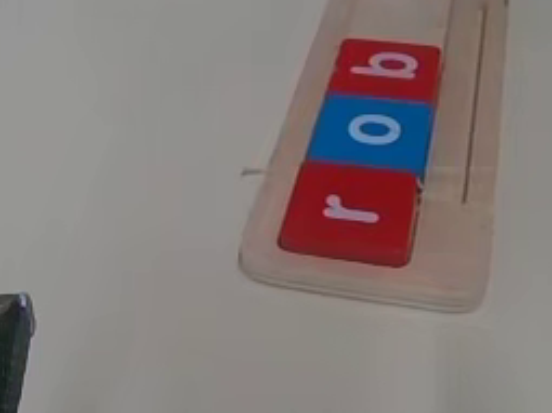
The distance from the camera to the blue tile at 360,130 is 9.0 inches.
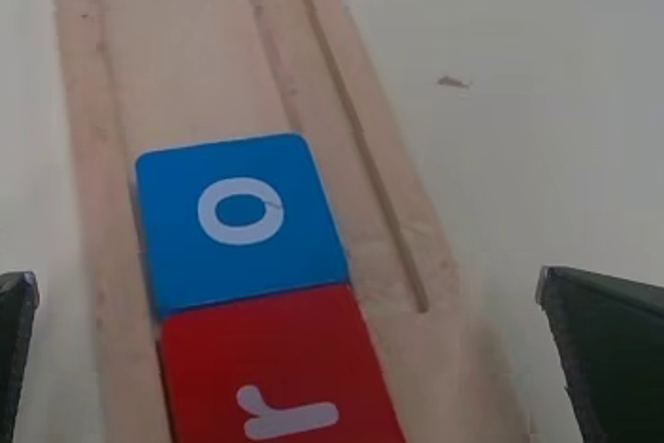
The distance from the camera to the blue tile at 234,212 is 5.1 inches.
